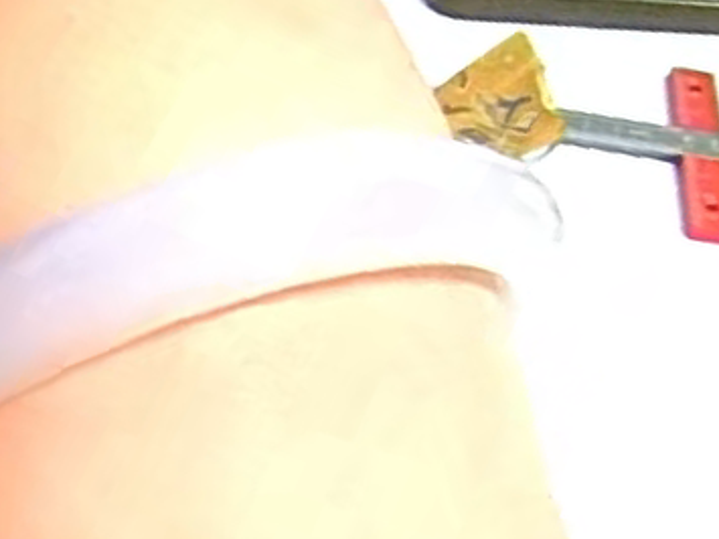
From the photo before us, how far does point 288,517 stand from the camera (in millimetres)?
113

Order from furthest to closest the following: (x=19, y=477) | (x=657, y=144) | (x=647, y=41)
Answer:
(x=647, y=41) → (x=657, y=144) → (x=19, y=477)

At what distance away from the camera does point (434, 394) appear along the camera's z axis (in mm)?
121

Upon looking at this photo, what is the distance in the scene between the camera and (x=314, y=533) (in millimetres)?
114

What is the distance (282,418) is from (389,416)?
0.011 metres

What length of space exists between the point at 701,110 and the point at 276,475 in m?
0.369

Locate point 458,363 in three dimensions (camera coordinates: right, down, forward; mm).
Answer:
(9, 9, 123)

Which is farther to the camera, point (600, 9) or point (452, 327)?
point (600, 9)

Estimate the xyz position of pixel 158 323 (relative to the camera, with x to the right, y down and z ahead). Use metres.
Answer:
(-0.017, 0.005, 0.111)

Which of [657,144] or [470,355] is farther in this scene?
[657,144]

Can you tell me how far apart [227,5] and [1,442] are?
50 millimetres

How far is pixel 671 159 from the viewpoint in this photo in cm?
41.8

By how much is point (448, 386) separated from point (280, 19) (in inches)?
1.58

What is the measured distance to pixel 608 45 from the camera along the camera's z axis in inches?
18.53

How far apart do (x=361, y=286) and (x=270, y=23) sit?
0.030m

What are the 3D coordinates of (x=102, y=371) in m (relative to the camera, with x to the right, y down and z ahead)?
(-0.022, 0.009, 0.110)

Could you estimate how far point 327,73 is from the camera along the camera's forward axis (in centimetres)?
12.6

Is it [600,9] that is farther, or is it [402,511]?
[600,9]

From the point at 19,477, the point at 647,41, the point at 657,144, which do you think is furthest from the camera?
the point at 647,41

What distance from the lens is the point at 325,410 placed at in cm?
11.5

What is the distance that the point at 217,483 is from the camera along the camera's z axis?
11.1 centimetres

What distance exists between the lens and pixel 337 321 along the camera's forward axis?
0.115m
